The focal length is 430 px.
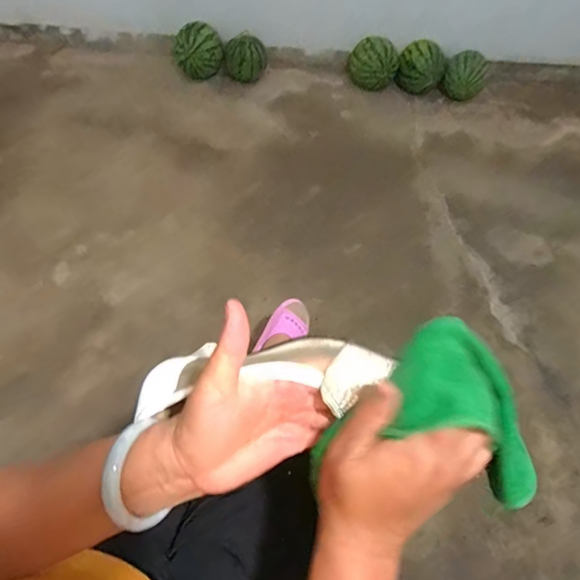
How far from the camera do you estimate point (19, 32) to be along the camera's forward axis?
6.077 feet

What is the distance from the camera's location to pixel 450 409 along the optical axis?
0.250m

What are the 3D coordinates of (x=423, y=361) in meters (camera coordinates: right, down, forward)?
(0.087, 0.047, 0.277)

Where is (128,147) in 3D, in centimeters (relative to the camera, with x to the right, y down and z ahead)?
(-60.7, -53.4, 159.5)

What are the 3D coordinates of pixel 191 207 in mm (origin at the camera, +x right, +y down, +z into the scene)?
(-335, -280, 1451)

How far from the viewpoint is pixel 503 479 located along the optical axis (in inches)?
11.36

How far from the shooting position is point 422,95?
5.912 feet

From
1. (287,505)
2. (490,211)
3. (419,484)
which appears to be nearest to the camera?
(419,484)

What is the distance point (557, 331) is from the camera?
51.37 inches

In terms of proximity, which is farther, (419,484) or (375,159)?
(375,159)

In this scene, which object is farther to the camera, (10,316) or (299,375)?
(10,316)

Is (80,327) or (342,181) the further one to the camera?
(342,181)

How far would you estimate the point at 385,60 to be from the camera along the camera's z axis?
1.703 meters

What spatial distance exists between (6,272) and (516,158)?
1882 millimetres

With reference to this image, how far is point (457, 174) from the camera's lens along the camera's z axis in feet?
5.406

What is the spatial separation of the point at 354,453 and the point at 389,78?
1804 mm

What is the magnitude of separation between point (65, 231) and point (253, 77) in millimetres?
964

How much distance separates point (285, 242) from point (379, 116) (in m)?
0.771

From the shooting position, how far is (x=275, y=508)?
42.8 cm

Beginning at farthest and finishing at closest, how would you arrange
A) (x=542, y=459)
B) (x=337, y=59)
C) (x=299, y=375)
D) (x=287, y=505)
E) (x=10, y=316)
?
(x=337, y=59)
(x=10, y=316)
(x=542, y=459)
(x=287, y=505)
(x=299, y=375)

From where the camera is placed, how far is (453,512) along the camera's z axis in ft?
3.402

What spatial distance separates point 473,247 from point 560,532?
0.850 metres

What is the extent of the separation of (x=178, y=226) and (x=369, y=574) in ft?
4.246
